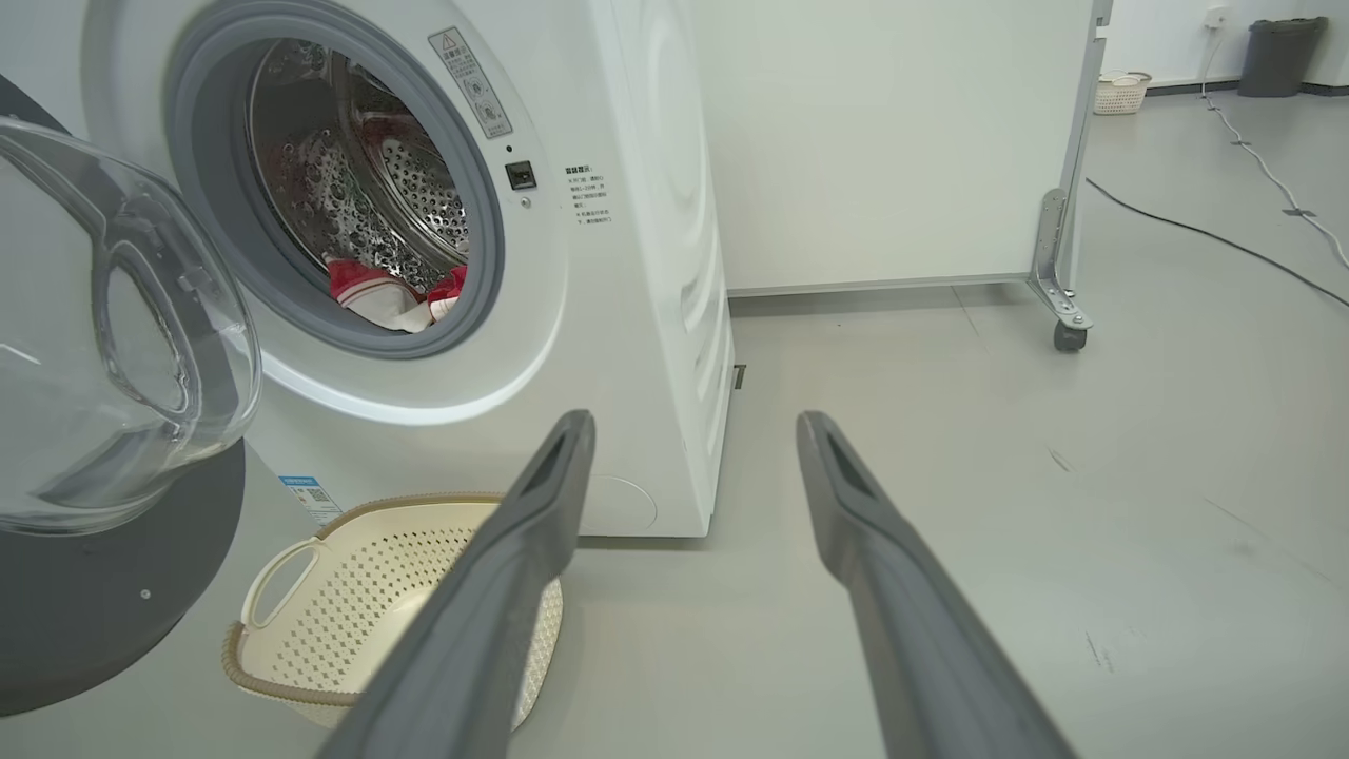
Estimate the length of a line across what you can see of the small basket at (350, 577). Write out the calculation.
True size ≈ 25.9 cm
Edge pixels: (264, 697), (407, 499)
Size in pixels = √((407 - 264)² + (697 - 499)²) = 244 px
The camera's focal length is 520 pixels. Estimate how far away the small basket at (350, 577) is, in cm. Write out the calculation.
Depth = focal length × true size / size in pixels = 520 × 25.9 / 244 = 55.2 cm
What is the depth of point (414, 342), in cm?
56.1
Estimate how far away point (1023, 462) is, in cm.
72.0
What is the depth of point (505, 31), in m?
0.361
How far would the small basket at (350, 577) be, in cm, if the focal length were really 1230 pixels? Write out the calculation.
Depth = focal length × true size / size in pixels = 1230 × 25.9 / 244 = 130.6 cm
